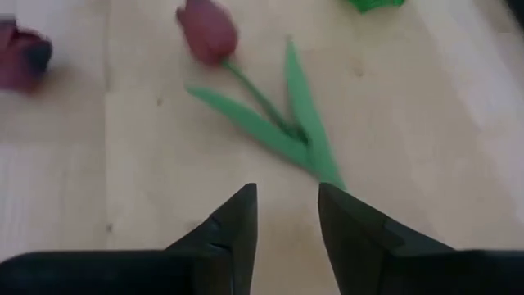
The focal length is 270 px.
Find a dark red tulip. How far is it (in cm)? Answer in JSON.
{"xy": [205, 20], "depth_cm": 16.2}
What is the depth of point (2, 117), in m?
0.18
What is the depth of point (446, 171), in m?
0.16
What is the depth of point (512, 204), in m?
0.15
